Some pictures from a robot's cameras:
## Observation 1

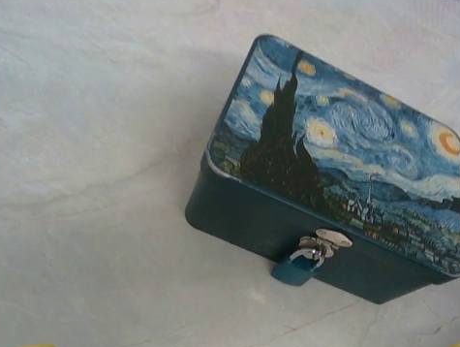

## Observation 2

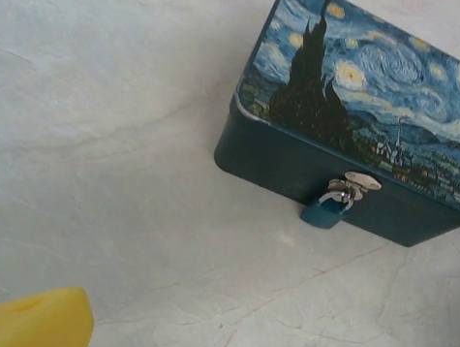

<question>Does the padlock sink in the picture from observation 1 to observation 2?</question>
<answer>No.</answer>
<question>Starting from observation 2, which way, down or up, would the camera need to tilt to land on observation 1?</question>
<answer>Up.</answer>
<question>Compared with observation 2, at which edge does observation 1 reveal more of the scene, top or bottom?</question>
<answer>Top.</answer>
